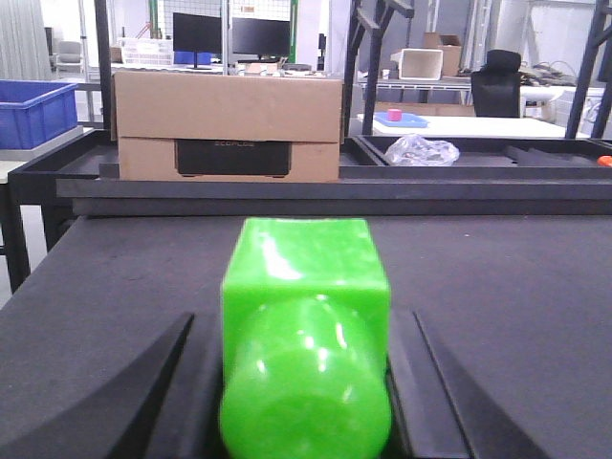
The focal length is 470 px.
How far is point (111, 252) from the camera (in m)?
0.826
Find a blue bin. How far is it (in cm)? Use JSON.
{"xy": [38, 110], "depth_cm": 147.9}
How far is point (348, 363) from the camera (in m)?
0.079
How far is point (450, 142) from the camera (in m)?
2.031
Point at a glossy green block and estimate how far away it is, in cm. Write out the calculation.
Position in the image: (306, 277)
Edge pixels: (223, 338), (387, 338)
Size in the image = 387 - 223 = 164 px
True size ~ 3.1 cm
Depth = focal length * true size / size in the image = 470 * 3.1 / 164 = 8.9 cm
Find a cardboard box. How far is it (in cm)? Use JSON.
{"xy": [227, 123], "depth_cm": 95.7}
